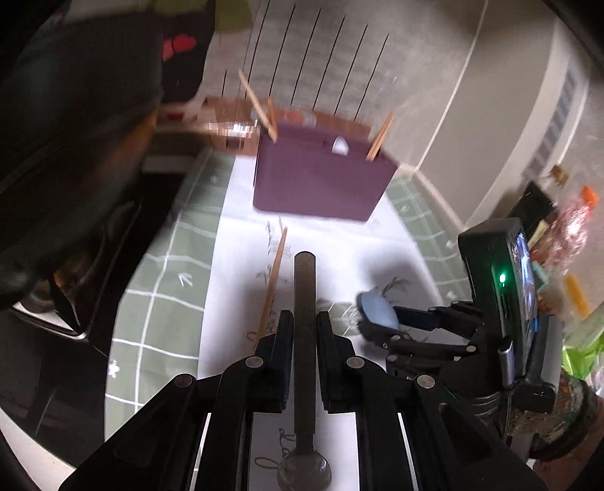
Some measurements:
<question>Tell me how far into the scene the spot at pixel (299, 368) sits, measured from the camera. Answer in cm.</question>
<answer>9.6 centimeters</answer>
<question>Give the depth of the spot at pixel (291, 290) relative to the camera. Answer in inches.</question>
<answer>9.2 inches</answer>
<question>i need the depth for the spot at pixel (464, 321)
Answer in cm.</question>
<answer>15.8 centimeters</answer>
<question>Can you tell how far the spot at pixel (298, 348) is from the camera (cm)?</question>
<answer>9.9 centimeters</answer>
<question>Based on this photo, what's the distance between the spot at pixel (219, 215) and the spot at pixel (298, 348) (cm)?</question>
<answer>22.2 centimeters</answer>
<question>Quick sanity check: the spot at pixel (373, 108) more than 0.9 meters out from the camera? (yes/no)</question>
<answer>No</answer>
